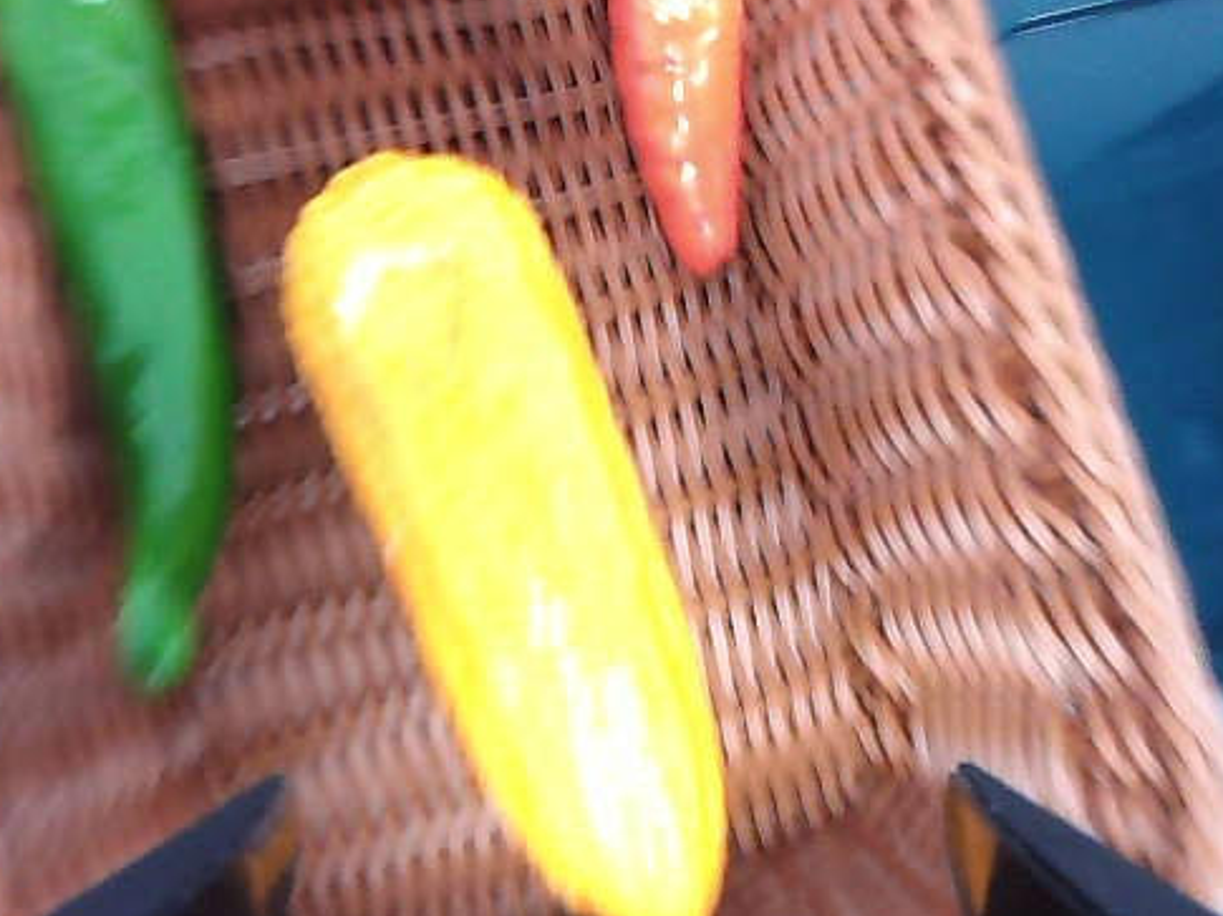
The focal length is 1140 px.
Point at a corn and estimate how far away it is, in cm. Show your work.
Pixel: (510, 553)
Edge pixels: (403, 610), (647, 505)
Size in pixels = sqrt((647 - 403)**2 + (610 - 505)**2) = 266 px
Actual size ~ 4.5 cm
Distance = focal length * actual size / size in pixels = 1140 * 4.5 / 266 = 19.3 cm
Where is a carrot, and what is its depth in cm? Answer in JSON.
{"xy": [677, 71], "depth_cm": 22.5}
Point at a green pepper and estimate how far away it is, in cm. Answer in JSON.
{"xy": [117, 273], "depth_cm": 20.6}
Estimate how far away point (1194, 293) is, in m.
0.269
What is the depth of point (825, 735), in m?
0.239
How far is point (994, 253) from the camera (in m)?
0.201
